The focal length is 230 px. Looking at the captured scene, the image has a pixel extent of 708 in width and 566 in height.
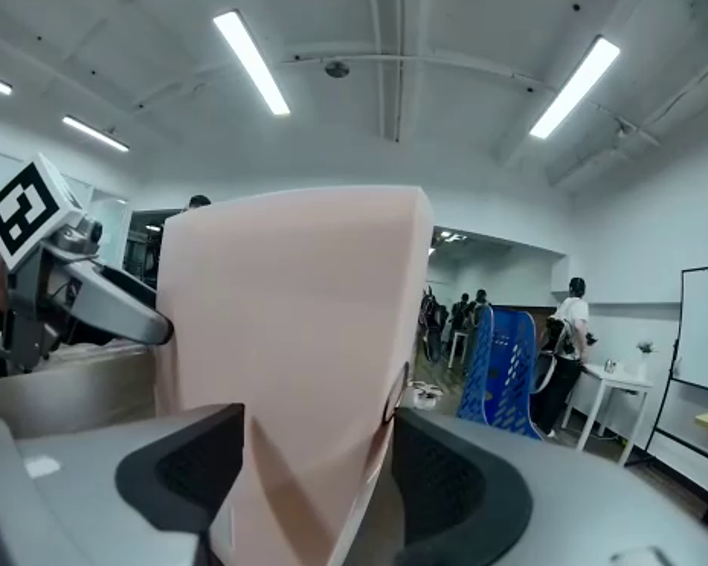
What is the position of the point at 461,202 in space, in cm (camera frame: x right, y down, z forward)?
(144.1, -107.1, 292.7)

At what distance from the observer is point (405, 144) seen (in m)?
3.066

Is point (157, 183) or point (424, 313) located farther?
point (157, 183)

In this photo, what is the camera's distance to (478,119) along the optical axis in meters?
2.406

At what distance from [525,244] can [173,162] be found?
6198mm

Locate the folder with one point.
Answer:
(292,411)

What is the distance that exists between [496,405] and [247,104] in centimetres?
414.1

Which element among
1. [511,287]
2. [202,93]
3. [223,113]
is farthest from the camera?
[511,287]

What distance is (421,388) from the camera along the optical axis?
58.7 cm

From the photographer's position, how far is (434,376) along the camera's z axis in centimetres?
341.0

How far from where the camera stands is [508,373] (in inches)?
16.57

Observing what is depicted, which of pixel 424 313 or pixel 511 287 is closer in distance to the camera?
pixel 424 313

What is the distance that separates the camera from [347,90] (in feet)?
8.039

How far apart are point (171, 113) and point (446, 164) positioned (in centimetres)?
448.3

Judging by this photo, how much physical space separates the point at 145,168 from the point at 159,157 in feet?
1.607

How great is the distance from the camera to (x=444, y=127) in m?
2.698

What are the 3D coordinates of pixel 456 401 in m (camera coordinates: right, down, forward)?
(0.342, 0.376, 0.674)

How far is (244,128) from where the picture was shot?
333.9cm
